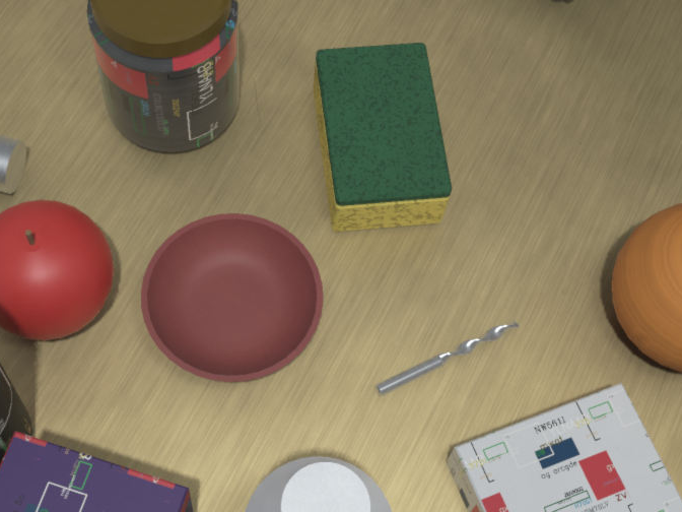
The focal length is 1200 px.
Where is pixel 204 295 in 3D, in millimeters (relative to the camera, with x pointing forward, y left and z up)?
(576, 66, -19)

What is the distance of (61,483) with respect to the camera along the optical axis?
46.9cm

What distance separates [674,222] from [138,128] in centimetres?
25.7

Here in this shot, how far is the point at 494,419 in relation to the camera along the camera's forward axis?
0.565 meters

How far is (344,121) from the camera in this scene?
1.918 feet

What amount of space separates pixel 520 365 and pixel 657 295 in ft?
0.257

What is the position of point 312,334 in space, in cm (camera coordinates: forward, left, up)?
(55.4, 1.3, -3.6)

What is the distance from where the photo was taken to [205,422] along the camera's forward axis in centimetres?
55.4

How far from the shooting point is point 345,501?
1.323ft

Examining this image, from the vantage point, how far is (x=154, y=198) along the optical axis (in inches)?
23.60

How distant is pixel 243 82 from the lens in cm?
63.1

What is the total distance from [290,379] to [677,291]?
0.180 m

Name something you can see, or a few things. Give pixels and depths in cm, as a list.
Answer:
- bowl [231, 297]: 57.6 cm
- sponge [380, 137]: 58.2 cm

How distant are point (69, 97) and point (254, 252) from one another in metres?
0.133

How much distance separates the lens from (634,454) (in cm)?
53.4
